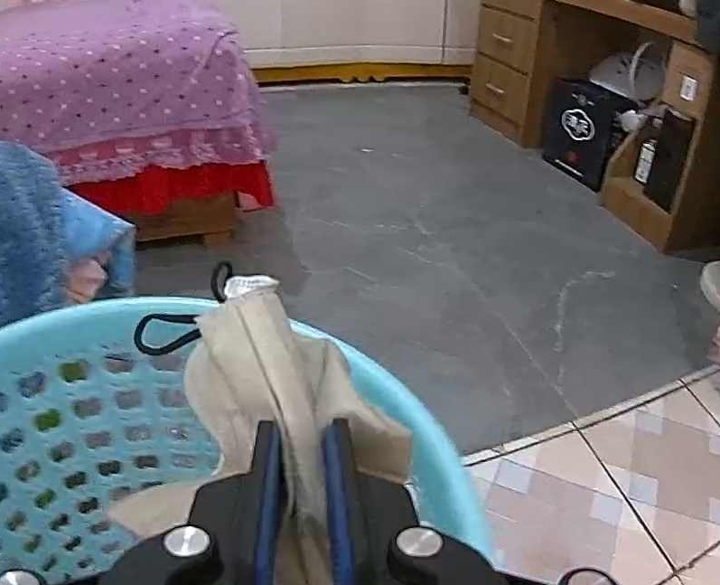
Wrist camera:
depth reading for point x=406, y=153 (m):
1.77
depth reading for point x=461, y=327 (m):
1.05
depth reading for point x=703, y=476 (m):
0.76
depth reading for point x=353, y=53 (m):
2.39
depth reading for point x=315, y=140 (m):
1.82
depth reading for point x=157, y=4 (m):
1.32
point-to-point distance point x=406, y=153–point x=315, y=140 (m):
0.31
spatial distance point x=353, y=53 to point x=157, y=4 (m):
1.23
